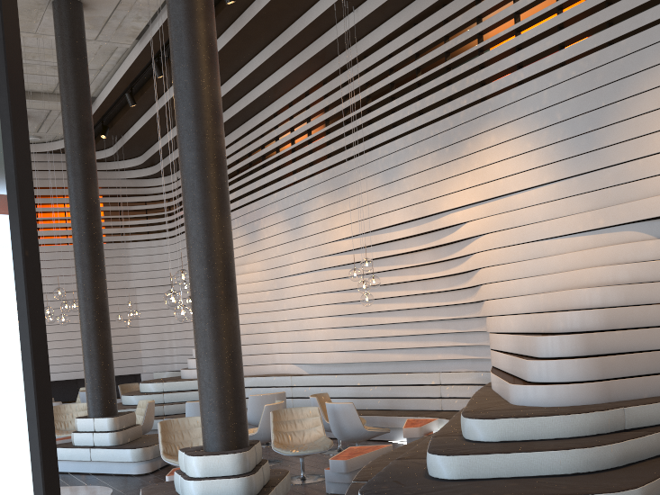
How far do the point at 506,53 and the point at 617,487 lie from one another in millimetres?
5251

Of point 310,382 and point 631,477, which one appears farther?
point 310,382

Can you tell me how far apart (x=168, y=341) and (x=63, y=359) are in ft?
7.73

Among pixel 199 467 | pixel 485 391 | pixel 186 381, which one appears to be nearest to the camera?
pixel 199 467

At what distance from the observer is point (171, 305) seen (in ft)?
25.2

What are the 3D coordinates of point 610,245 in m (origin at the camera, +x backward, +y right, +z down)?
(-7.12, 2.52, -0.02)

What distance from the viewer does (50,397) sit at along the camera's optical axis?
1.68 m

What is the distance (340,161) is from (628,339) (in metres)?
6.19

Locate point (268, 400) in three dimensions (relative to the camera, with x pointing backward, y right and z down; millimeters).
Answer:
(-11101, -870, 2167)

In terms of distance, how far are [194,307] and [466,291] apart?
167 inches

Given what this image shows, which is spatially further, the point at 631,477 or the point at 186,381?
the point at 186,381

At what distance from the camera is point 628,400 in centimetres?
583

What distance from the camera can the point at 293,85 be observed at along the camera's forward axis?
12.7 m

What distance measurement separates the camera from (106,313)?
1029 centimetres

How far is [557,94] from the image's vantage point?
7.76 m

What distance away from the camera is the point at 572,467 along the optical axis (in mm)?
4949

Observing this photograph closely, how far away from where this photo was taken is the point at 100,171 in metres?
18.6

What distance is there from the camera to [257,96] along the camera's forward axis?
13198mm

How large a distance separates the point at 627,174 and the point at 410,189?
335cm

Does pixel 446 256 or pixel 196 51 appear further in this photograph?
pixel 446 256

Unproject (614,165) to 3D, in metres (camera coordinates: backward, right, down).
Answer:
(-7.20, 2.55, -0.73)

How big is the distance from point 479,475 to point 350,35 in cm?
719

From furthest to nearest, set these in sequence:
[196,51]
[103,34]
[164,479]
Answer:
[103,34], [164,479], [196,51]
